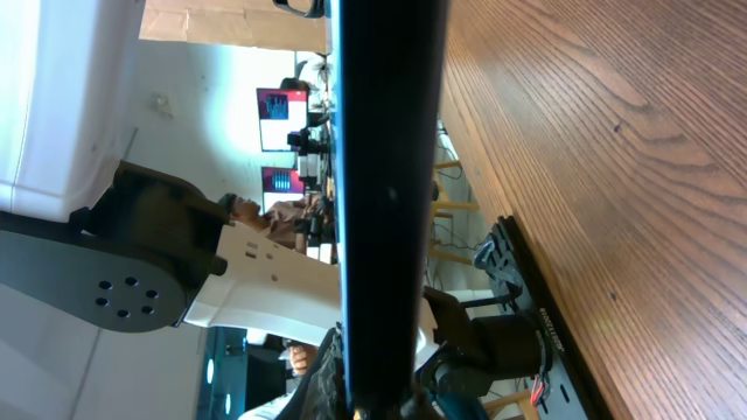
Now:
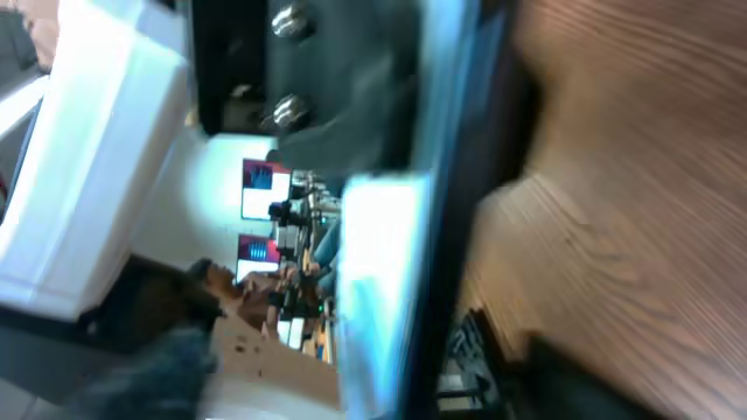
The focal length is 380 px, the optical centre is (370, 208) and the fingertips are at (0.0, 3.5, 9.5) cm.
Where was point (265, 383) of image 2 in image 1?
[280, 287]
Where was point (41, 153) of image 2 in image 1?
out of view
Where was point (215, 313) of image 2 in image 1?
[222, 221]
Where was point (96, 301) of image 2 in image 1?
[86, 202]
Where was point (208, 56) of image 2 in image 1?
out of view
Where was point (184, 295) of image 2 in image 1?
[185, 203]
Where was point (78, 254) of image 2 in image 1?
[50, 150]
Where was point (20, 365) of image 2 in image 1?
[21, 270]
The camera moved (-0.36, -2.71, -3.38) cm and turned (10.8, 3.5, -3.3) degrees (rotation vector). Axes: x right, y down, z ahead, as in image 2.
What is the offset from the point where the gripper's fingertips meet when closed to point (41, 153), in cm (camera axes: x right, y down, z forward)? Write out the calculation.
Same point in image 1: out of view, so can't triangulate
Depth ≈ 19.1 cm
Right of the camera ≈ -16.8 cm
Down from the camera ≈ -2.8 cm
Offset = (right, down, depth) − fingertips = (-16.8, -2.8, 19.1) − (0.0, 3.5, 9.5) = (-16.8, -6.3, 9.6) cm
Would the fingertips close on that exact spot? no
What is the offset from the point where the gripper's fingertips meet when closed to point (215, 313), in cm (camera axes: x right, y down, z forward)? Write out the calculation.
Same point in image 1: (222, 221)
Lens distortion: small
With the camera's turn undone = (222, 221) rotated by (-10.8, -3.5, 3.3) degrees = (188, 286)
Disparity in x = 188 − 215 = -27 px
Pixels from centre = 188 − 370 = -182 px
Depth = (focal length × move right − pixels from centre × move ahead) / disparity = (380 × (-0.36) − (-182) × (-3.38)) / (-27) = (-136.8 − 615.16) / (-27) = -751.96 / (-27) = 27.9 cm
Right of the camera ≈ -11.5 cm
Down from the camera ≈ 7.8 cm
Offset = (right, down, depth) − fingertips = (-11.5, 7.8, 27.9) − (0.0, 3.5, 9.5) = (-11.5, 4.3, 18.4) cm
Would the fingertips close on that exact spot? no
